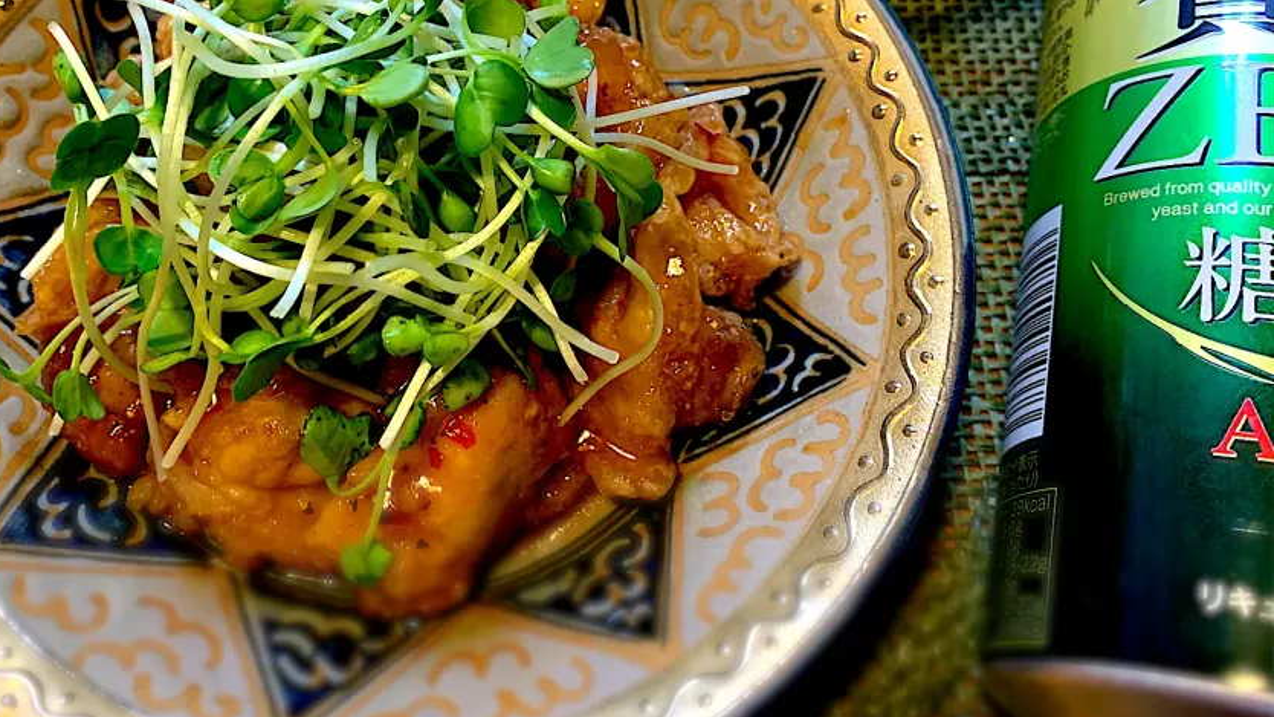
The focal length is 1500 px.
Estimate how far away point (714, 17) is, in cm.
23.0
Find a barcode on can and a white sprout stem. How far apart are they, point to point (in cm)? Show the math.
Barcode on can: pixel (1033, 332), depth ≈ 21.0 cm
White sprout stem: pixel (646, 344), depth ≈ 19.5 cm
Offset in the image plane ≈ 5.5 cm
Depth offset = 21.0 − 19.5 = 1.5 cm
Straight-line distance = √(offset in the image plane² + depth offset²) = √(5.5² + 1.5²) = 5.7 cm
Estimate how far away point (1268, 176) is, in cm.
19.4
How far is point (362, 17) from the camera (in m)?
0.208
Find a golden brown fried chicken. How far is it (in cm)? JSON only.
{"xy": [683, 271], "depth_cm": 20.2}
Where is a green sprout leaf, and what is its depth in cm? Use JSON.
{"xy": [93, 150], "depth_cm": 18.8}
